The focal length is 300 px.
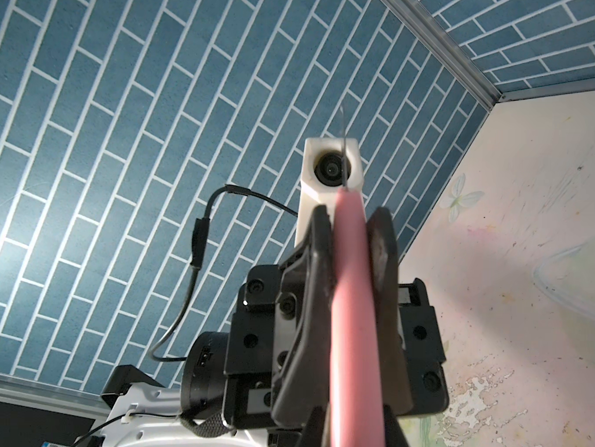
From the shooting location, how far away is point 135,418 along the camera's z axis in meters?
0.290

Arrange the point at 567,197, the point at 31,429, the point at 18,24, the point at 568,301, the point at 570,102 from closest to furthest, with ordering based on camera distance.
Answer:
the point at 568,301
the point at 567,197
the point at 570,102
the point at 18,24
the point at 31,429

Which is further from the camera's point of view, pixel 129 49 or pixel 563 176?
pixel 129 49

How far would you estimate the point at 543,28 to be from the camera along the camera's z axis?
44.9 centimetres

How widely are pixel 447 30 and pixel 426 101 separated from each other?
12.7cm

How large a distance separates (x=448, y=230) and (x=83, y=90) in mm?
689

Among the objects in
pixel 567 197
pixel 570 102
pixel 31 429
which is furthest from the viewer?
pixel 31 429

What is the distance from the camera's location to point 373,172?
684mm

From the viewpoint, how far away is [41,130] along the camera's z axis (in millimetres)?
581

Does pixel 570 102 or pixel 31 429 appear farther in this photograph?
pixel 31 429

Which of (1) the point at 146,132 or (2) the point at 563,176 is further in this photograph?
(1) the point at 146,132

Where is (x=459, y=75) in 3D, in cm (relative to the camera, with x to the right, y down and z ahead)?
(36.5, -30.9, 64.0)

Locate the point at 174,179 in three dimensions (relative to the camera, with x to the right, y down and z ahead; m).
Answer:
(-0.225, -0.075, 0.626)

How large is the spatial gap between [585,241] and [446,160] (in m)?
0.398

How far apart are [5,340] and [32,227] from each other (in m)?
0.231

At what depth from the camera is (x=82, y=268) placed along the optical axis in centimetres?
64.6

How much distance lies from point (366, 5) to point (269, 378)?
67.1 cm

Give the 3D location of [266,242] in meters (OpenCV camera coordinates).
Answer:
(-0.063, 0.045, 0.686)

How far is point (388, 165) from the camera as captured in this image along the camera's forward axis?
68.5 centimetres

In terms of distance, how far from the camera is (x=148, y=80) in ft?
1.912

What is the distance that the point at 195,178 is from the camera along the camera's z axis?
0.631 m

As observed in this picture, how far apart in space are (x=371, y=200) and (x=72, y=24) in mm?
585

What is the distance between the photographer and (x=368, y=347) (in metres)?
0.069
